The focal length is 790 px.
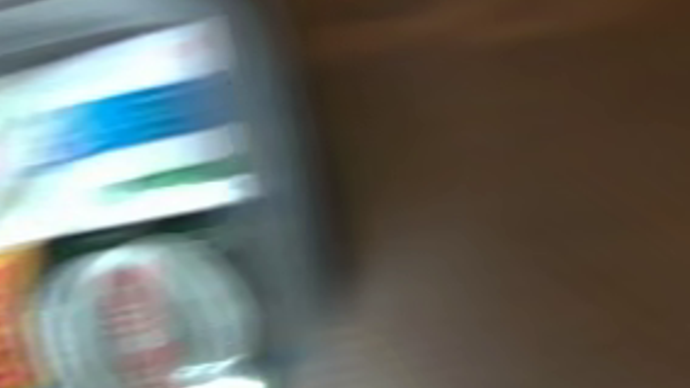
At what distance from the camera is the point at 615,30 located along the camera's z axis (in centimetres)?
26.0

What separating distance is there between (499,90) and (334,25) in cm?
5.9

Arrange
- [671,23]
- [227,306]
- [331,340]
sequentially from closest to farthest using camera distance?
[227,306]
[671,23]
[331,340]

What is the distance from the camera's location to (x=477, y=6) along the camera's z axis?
0.869 ft

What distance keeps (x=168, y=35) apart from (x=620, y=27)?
0.485 feet

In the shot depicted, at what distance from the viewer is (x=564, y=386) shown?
27.1cm

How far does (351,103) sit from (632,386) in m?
0.139

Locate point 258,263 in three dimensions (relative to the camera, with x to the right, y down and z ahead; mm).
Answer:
(-27, 22, 250)

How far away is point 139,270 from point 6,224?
1.94 inches

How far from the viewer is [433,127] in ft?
0.886

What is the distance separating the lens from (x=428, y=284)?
27.4cm

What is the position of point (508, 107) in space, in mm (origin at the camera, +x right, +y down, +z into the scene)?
(55, -28, 266)

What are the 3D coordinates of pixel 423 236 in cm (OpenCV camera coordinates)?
(2.8, 1.5, 27.3)

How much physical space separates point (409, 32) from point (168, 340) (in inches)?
4.99

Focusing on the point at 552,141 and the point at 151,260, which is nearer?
the point at 151,260

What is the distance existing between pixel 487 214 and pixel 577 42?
0.063m

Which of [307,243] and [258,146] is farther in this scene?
[307,243]

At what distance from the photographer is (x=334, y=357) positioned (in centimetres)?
28.1

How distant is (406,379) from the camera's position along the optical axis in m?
0.278

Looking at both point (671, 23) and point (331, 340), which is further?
point (331, 340)

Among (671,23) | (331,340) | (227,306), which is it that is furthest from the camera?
(331,340)

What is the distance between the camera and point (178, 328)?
238 mm

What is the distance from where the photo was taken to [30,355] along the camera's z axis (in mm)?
257
